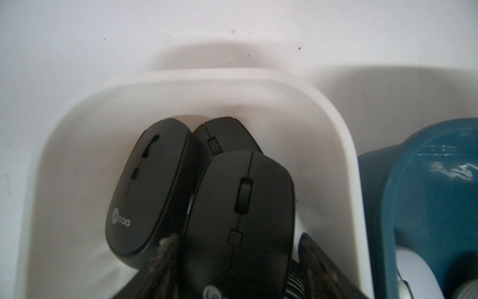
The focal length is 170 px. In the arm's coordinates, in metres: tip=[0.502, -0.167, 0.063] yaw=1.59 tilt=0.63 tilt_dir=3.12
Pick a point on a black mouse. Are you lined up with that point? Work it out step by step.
Black mouse: pixel (239, 229)
Going straight down, the gripper lands at: (237, 241)
Error right in the image ≈ 0.001 m
Error up in the image ≈ 0.009 m
Image right, in the arm's axes = (cos(yaw), sin(yaw)) = (cos(1.59), sin(1.59)) = (-0.019, 1.000)
Image up, in the arm's axes = (-sin(yaw), cos(yaw)) = (-1.000, -0.019)
Move = error right × image right + error up × image up = 0.001 × (-0.019, 1.000) + 0.009 × (-1.000, -0.019) = (-0.009, 0.001) m
New position = tip + move = (0.502, -0.167) + (-0.009, 0.001) = (0.493, -0.166) m
Distance to move = √((-0.009)² + 0.001²) = 0.009 m
Lined up (within 0.02 m)? 0.009 < 0.02, so yes
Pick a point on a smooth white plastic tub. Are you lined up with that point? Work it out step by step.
Smooth white plastic tub: pixel (68, 265)
Going straight down, the gripper lands at: (237, 241)
Error right in the image ≈ -0.095 m
Error up in the image ≈ -0.012 m
Image right, in the arm's axes = (cos(yaw), sin(yaw)) = (cos(1.59), sin(1.59)) = (-0.019, 1.000)
Image up, in the arm's axes = (-sin(yaw), cos(yaw)) = (-1.000, -0.019)
Move = error right × image right + error up × image up = -0.095 × (-0.019, 1.000) + (-0.012) × (-1.000, -0.019) = (0.014, -0.095) m
New position = tip + move = (0.502, -0.167) + (0.014, -0.095) = (0.516, -0.262) m
Distance to move = √(0.014² + (-0.095)²) = 0.096 m
Lined up (within 0.02 m)? 0.096 ≥ 0.02, so no
